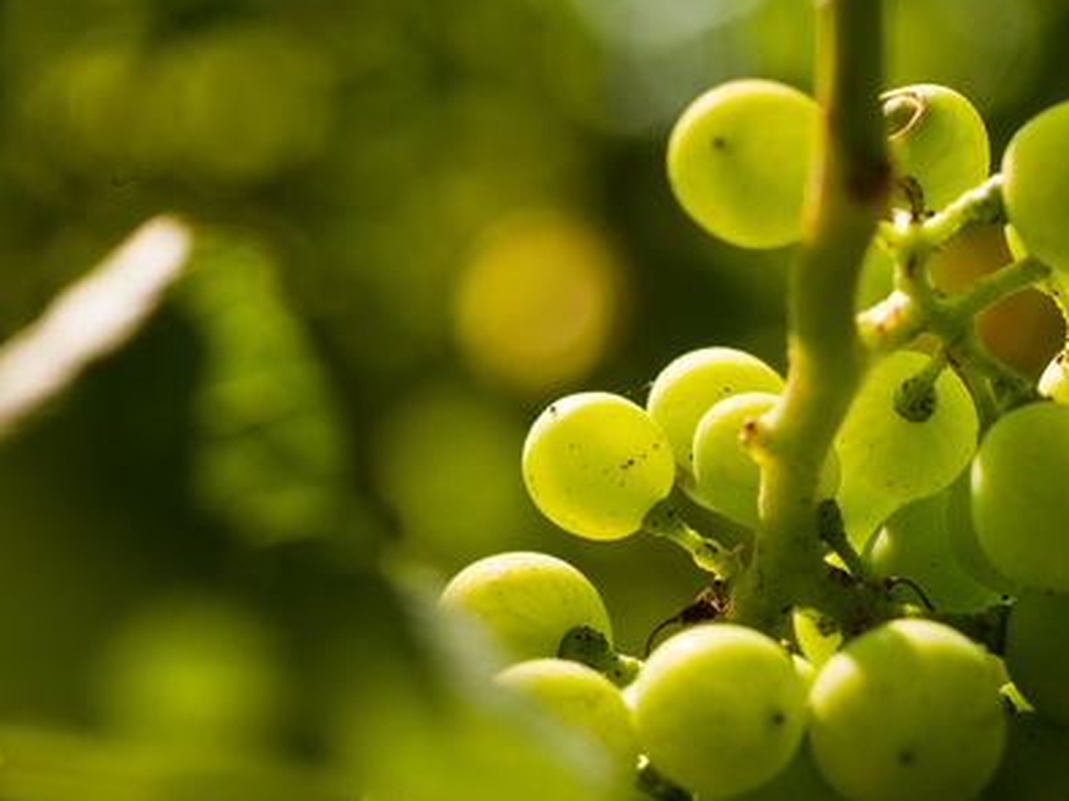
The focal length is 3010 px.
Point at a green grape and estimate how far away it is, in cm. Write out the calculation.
Pixel: (907, 718)
Opposite edges: (851, 796), (967, 639)
Apparent size = sqrt((967 - 851)^2 + (796 - 639)^2) = 195 px
Real size: about 1.4 cm
Distance from the camera = focal length * real size / apparent size = 3010 * 1.4 / 195 = 21.6 cm
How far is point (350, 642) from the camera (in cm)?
15.7
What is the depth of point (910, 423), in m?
0.24
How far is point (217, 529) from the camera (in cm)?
16.1
